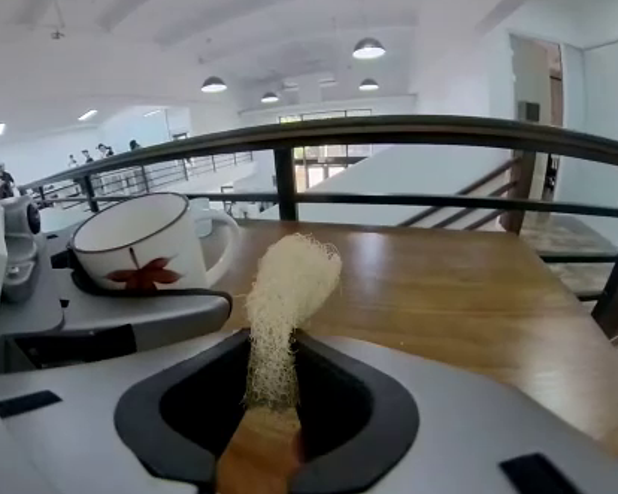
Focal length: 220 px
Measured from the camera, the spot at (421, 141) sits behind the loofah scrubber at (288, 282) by 45 centimetres.
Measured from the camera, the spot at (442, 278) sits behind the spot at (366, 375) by 33 centimetres.
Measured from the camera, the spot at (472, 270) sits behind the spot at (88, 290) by 32 centimetres.
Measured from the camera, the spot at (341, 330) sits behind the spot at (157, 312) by 21 centimetres.
